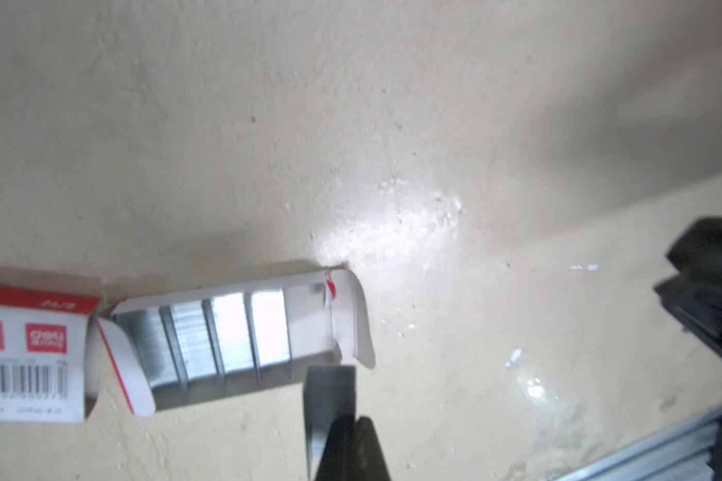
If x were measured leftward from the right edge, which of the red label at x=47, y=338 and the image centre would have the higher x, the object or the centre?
the object
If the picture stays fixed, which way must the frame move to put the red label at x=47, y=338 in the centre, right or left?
left
